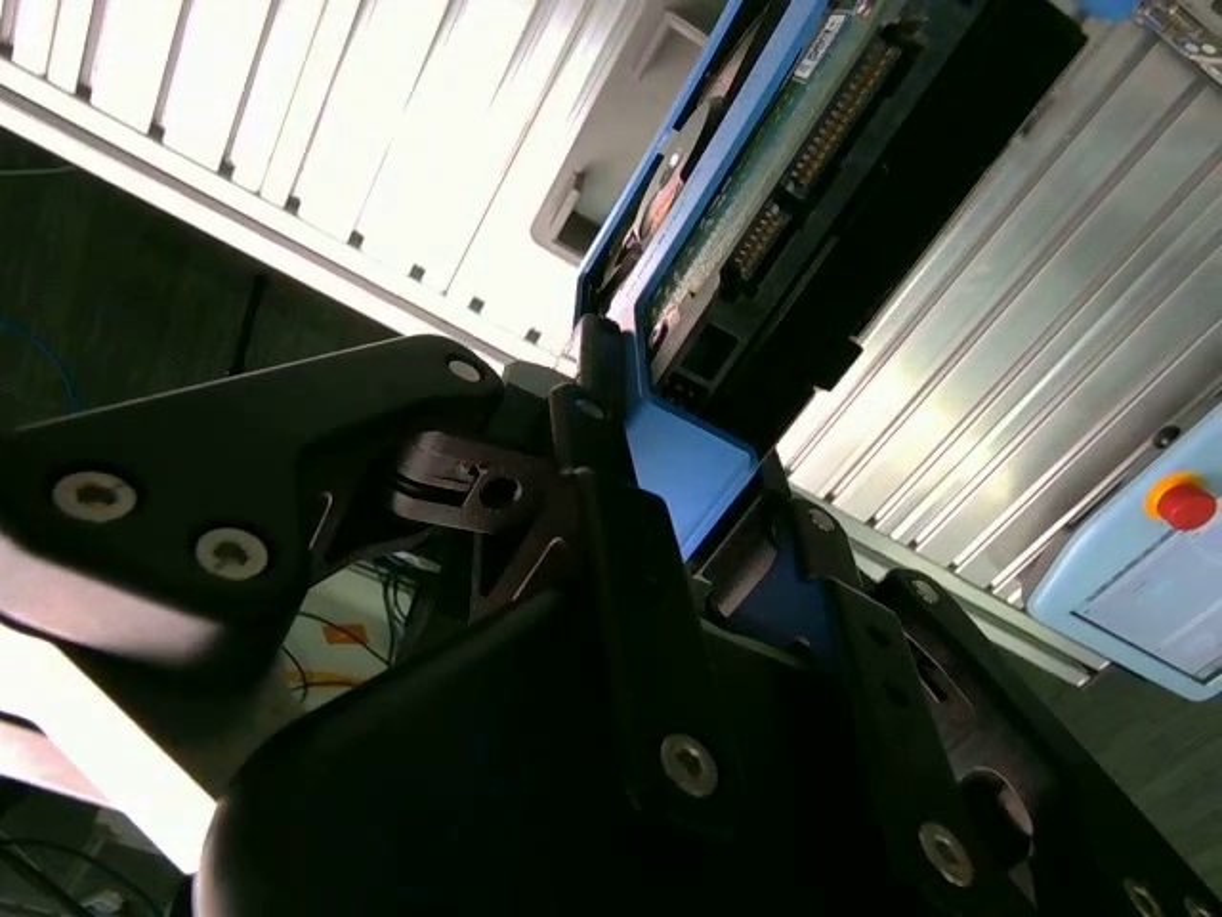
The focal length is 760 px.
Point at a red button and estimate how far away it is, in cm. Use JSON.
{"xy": [1186, 507], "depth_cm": 46.4}
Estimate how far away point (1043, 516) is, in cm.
54.0
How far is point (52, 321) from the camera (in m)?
1.354
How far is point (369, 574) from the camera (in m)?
1.437
